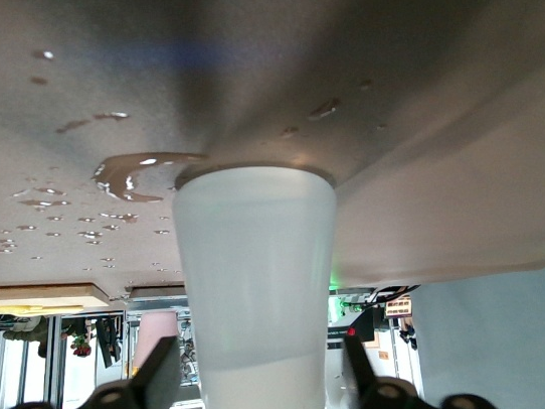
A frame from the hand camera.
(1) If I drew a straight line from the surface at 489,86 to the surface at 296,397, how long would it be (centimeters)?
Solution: I'd say 12.0 cm.
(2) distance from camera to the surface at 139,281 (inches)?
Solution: About 21.2 in from the camera.
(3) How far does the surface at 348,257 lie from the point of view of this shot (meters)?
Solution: Roughly 0.424 m.
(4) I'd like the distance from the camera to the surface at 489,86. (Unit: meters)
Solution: 0.098 m from the camera.
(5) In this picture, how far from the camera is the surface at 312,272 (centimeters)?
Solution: It's roughly 15.0 cm from the lens.
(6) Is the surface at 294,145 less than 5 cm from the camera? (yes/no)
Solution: No
